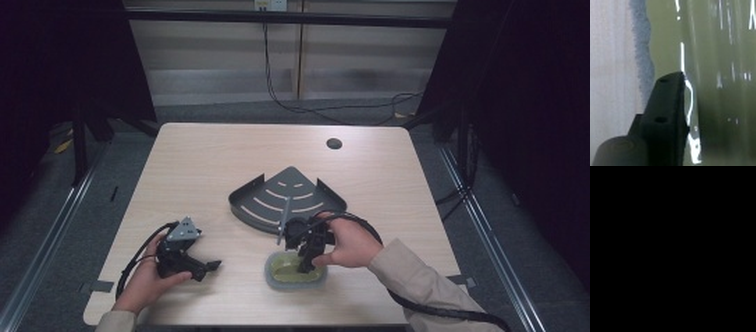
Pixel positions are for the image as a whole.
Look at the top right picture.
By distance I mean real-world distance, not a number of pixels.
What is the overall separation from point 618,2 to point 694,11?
6.1cm

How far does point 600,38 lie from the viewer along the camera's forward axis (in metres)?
0.157

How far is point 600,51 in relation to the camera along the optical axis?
0.158m

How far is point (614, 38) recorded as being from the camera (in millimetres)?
156

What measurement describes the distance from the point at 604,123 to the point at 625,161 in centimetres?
9.9

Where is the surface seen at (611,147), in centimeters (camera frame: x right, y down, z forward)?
(-1.4, 1.5, 7.4)

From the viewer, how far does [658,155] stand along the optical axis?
7.6cm

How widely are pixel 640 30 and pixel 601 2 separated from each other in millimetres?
23

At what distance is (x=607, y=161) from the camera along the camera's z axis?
0.227 feet

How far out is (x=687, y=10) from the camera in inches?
4.12

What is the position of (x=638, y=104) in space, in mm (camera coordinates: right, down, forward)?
(-17, 11, 159)

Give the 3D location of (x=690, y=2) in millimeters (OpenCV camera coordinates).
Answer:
(6, -28, 103)

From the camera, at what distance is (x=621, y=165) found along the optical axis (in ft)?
0.220

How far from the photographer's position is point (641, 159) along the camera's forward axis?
2.71 inches

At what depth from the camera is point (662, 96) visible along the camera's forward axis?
0.089 meters
